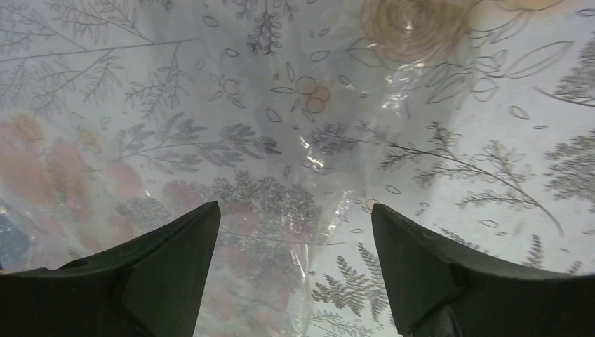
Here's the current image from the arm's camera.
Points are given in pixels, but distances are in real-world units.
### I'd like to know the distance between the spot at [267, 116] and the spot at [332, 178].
4.7 cm

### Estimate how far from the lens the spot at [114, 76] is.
15.7 cm

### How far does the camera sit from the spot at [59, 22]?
14.7 cm

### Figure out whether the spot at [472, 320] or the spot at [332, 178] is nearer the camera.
the spot at [472, 320]

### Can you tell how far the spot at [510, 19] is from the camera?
10.6 cm

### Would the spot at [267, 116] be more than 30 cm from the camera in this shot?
no

